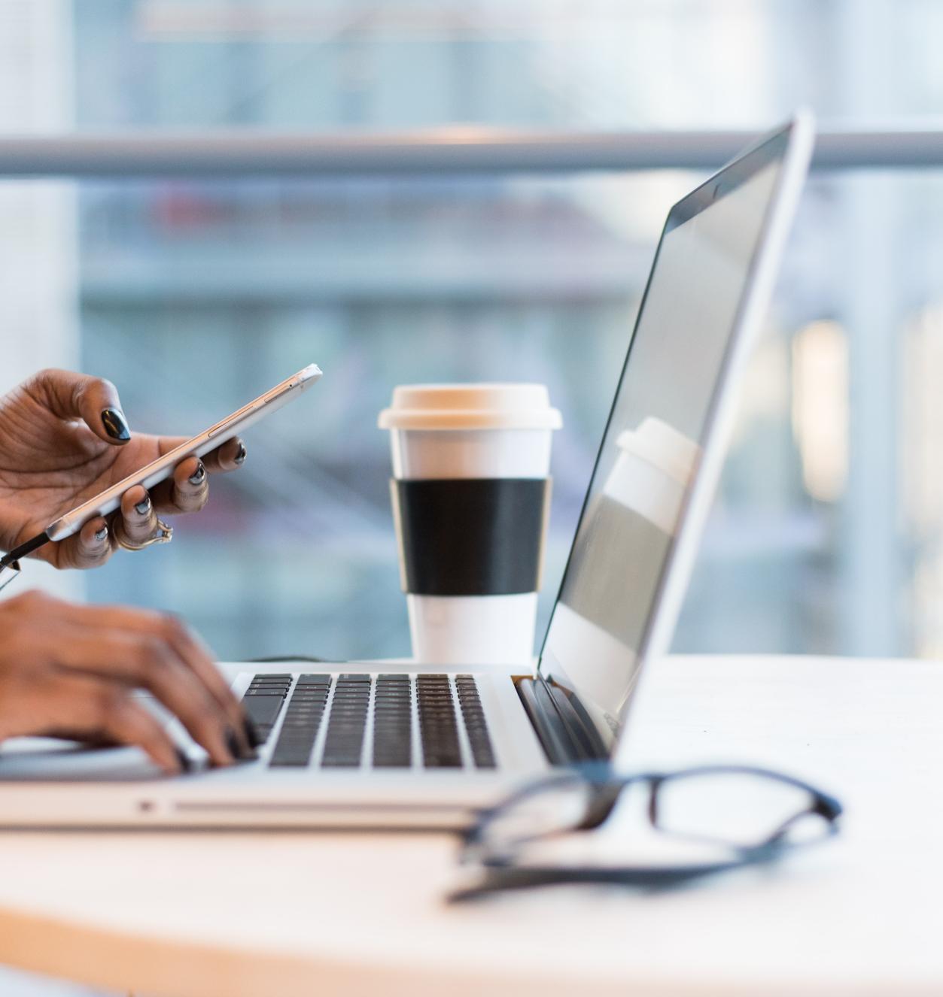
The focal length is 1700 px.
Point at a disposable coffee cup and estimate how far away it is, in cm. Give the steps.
Location: (471, 516)
Opposite edges: (469, 384), (471, 663)
Span in pixels = √((471 - 469)² + (663 - 384)²) = 279 px
Physical span ≈ 14.6 cm
Distance = focal length × physical span / span in pixels = 1700 × 14.6 / 279 = 89.0 cm
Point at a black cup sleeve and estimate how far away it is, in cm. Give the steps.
Location: (470, 534)
Opposite edges: (396, 535), (544, 531)
Span in pixels = √((544 - 396)² + (535 - 531)²) = 148 px
Physical span ≈ 7.7 cm
Distance = focal length × physical span / span in pixels = 1700 × 7.7 / 148 = 88.4 cm
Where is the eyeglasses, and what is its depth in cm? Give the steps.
Location: (672, 813)
Opposite edges: (465, 843), (839, 804)
Span in pixels = √((839 - 465)² + (843 - 804)²) = 376 px
Physical span ≈ 12.8 cm
Distance = focal length × physical span / span in pixels = 1700 × 12.8 / 376 = 57.9 cm
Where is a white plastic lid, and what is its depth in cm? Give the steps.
Location: (471, 407)
Opposite edges: (381, 412), (553, 407)
Span in pixels = √((553 - 381)² + (412 - 407)²) = 172 px
Physical span ≈ 8.9 cm
Distance = focal length × physical span / span in pixels = 1700 × 8.9 / 172 = 88.0 cm
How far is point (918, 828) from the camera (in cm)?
60.3
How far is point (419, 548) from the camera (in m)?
0.897
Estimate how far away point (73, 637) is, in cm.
61.5
